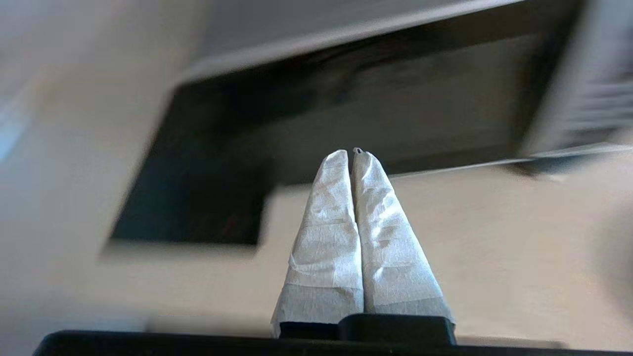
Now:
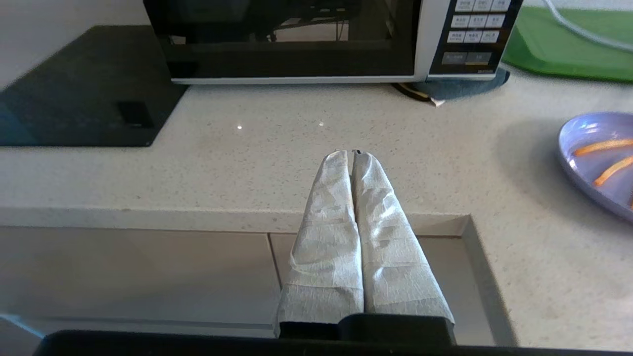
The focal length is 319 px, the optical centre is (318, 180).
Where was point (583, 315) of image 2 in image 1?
out of view
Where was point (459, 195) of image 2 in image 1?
[548, 309]
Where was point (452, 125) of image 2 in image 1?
[537, 211]
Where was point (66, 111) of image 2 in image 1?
[175, 221]
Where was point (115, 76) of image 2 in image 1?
[201, 170]
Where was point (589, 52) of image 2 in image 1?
out of view
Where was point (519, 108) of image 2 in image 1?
[618, 176]
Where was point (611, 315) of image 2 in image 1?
out of view
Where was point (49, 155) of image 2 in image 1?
[179, 276]
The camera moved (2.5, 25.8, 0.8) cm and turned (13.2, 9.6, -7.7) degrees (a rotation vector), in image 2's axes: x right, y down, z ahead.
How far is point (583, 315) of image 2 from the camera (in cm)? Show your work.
In image 1: out of view, so can't triangulate
Depth by eye ≈ 26.7 cm
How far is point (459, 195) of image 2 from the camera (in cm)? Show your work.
In image 1: (548, 309)
Lens distortion: small
With the camera's turn undone = (548, 309) rotated by (-13.2, -9.6, 7.7) degrees = (475, 415)
Disparity in y = 415 − 195 = 220 px
Pixels from centre = 415 − 180 = 235 px
Depth = (focal length × move down − pixels from centre × move ahead) / disparity = (319 × 25.8 − 235 × 0.8) / 220 = (8230.2 − 188) / 220 = 8042.2 / 220 = 36.6 cm
